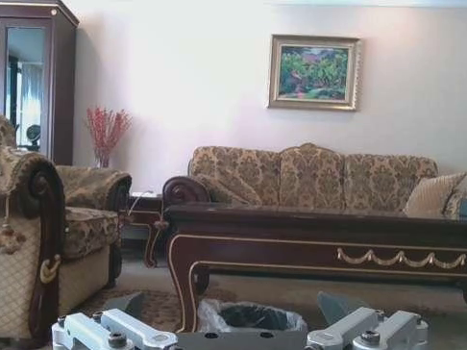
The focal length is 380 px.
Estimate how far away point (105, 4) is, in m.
3.400
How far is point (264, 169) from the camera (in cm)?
311.9
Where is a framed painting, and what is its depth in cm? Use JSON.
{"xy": [315, 68], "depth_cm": 333.7}
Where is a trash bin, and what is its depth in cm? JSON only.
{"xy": [219, 317], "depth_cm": 88.7}
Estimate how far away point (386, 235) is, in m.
1.323
